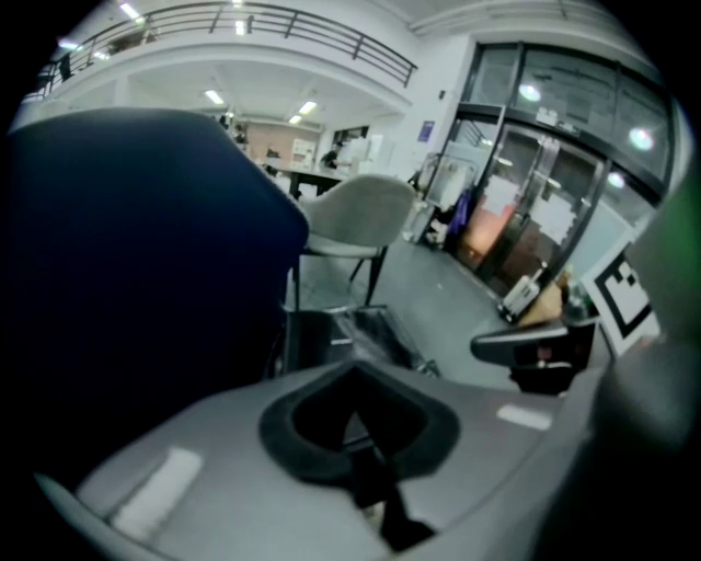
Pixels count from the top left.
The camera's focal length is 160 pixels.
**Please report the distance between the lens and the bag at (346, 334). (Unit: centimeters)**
28.1 cm, roughly.

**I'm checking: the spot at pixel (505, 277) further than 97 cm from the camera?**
yes

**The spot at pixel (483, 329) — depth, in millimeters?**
I'd say 1282 mm.

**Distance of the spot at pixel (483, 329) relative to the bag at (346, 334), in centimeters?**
They're about 163.9 cm apart.

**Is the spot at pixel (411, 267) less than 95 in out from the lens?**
yes

